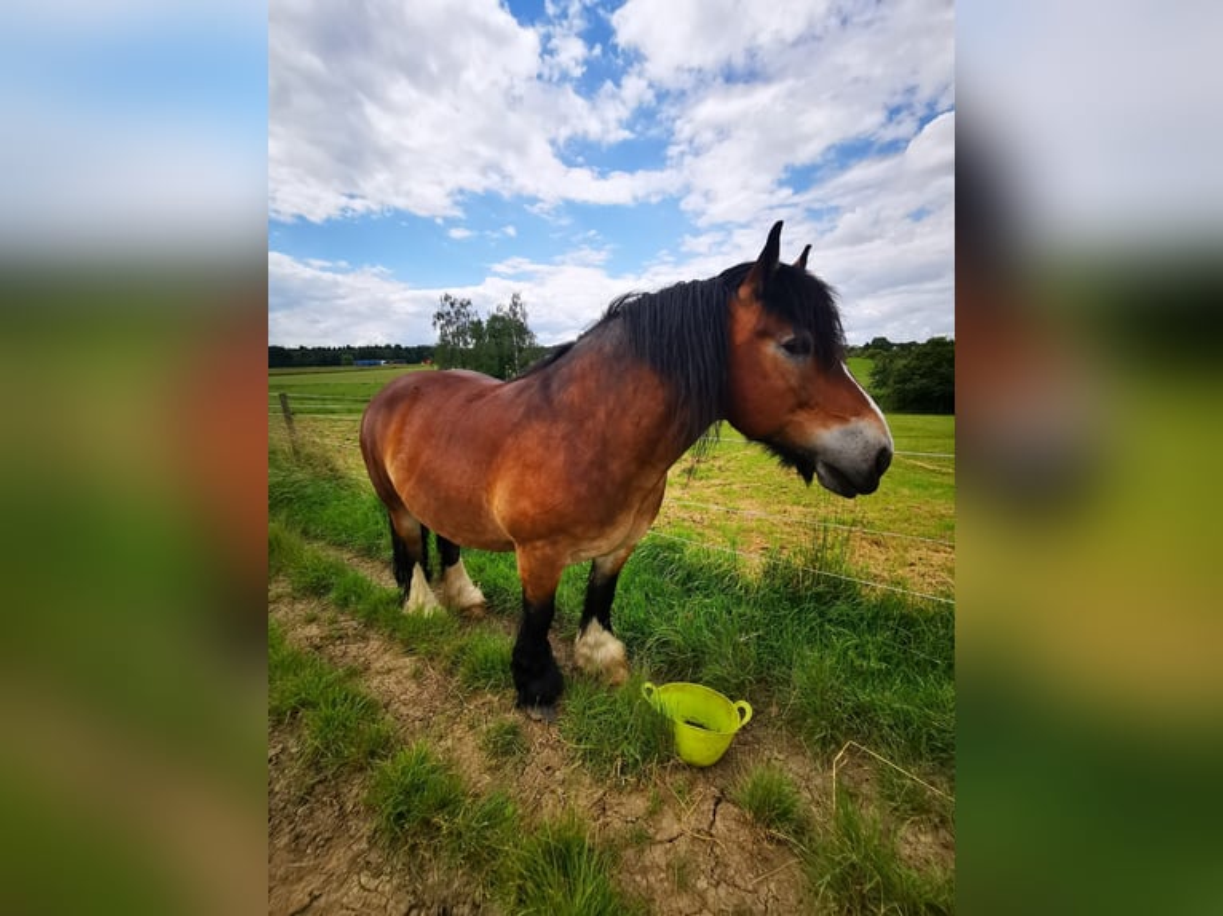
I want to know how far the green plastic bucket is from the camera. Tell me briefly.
Estimated at 1.84 m.

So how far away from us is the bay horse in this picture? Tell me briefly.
Roughly 1.67 m.

